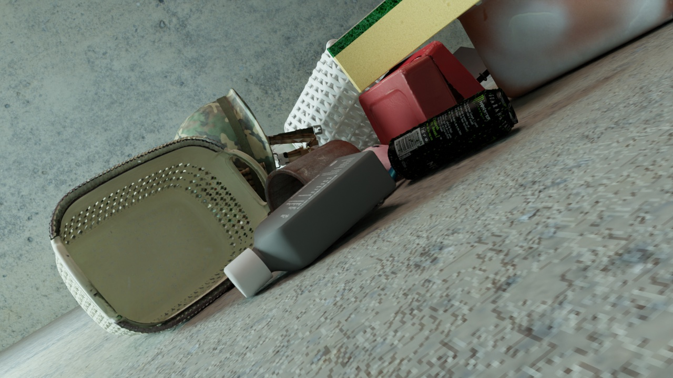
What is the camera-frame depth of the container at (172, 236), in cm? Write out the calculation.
Opposite edges: (60, 275), (265, 173)
Physical size across the line of sight ≈ 27.3 cm
Size in pixels = sqrt((265 - 60)^2 + (275 - 173)^2) = 229 px
Focal length ≈ 480 px
Distance = focal length * physical size / size in pixels = 480 * 27.3 / 229 = 57.2 cm
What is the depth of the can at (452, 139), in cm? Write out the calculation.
Opposite edges: (390, 165), (511, 104)
Physical size across the line of sight ≈ 14.7 cm
Size in pixels = sqrt((511 - 390)^2 + (165 - 104)^2) = 136 px
Distance = focal length * physical size / size in pixels = 480 * 14.7 / 136 = 51.9 cm
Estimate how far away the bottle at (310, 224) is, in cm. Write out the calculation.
Opposite edges: (235, 285), (382, 163)
Physical size across the line of sight ≈ 18.6 cm
Size in pixels = sqrt((382 - 235)^2 + (285 - 163)^2) = 191 px
Distance = focal length * physical size / size in pixels = 480 * 18.6 / 191 = 46.7 cm
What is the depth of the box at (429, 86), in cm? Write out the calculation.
Opposite edges: (367, 118), (462, 64)
Physical size across the line of sight ≈ 14.9 cm
Size in pixels = sqrt((462 - 367)^2 + (118 - 64)^2) = 109 px
Distance = focal length * physical size / size in pixels = 480 * 14.9 / 109 = 65.6 cm
